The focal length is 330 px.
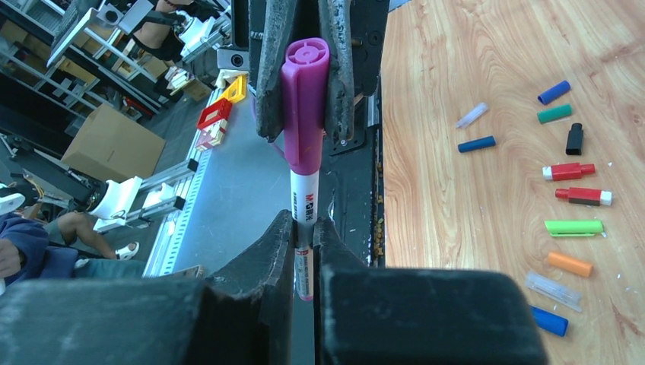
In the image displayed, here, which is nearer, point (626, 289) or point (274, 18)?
point (274, 18)

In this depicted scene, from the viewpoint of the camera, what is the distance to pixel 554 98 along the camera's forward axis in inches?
14.50

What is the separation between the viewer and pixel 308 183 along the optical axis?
0.12 meters

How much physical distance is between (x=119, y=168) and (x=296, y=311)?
10.551 feet

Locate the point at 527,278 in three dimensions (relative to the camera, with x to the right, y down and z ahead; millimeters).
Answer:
(192, 90, 298)

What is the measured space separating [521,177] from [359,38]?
29.3 cm

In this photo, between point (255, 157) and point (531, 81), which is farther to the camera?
point (255, 157)

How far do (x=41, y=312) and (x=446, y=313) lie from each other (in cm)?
3.9

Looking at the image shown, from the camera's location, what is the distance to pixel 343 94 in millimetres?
86

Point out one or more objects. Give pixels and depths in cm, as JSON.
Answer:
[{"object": "white barrel", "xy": [304, 194], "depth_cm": 11.8}, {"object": "purple cap", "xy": [304, 114], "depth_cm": 9.3}]

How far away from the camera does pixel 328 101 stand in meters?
0.09

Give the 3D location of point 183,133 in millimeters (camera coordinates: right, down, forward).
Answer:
(-1376, -480, 3304)

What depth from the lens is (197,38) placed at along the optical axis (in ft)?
4.41

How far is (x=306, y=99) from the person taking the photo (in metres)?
0.09

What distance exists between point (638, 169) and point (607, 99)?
8.8 centimetres

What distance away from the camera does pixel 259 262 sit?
8.7 centimetres

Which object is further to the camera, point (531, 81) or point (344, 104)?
point (531, 81)

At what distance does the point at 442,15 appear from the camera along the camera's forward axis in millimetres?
559
